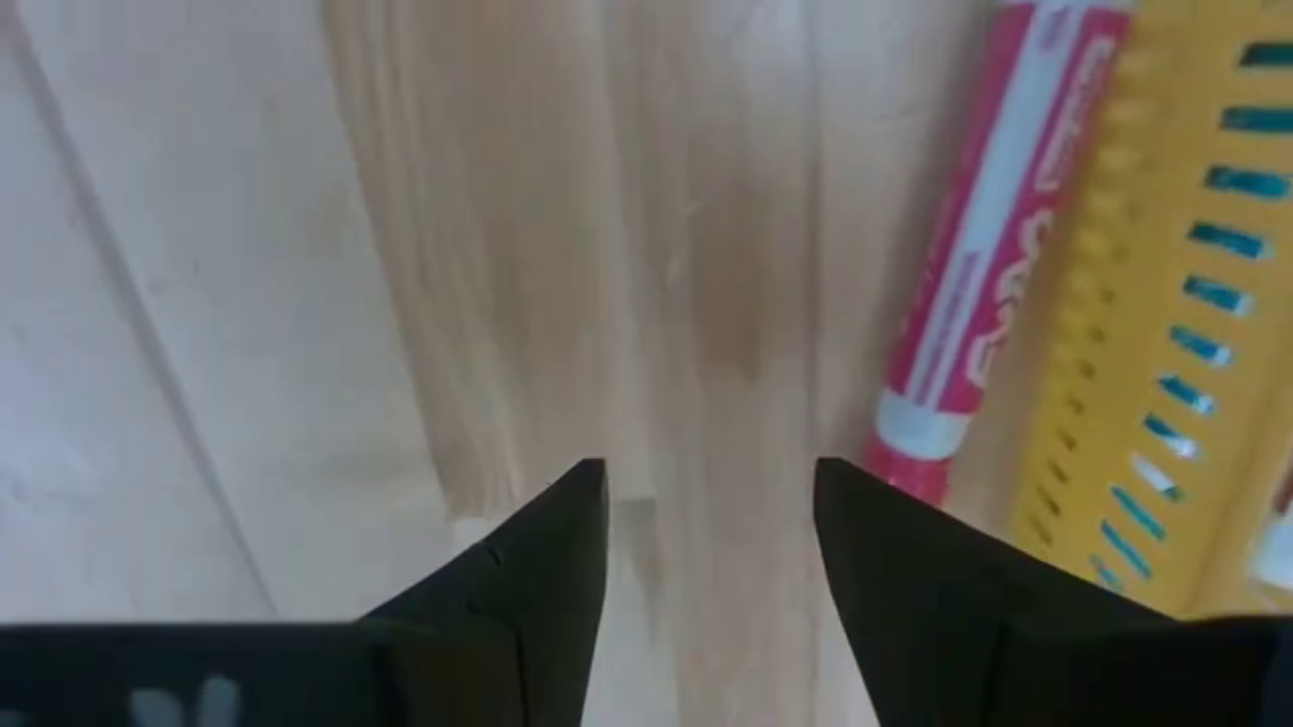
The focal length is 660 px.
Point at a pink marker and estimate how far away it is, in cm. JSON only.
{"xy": [1057, 37], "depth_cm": 9.2}
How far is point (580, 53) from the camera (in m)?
0.103
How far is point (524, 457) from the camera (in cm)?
13.0
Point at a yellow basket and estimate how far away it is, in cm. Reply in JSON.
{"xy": [1156, 455], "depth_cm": 10.0}
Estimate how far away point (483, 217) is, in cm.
11.1
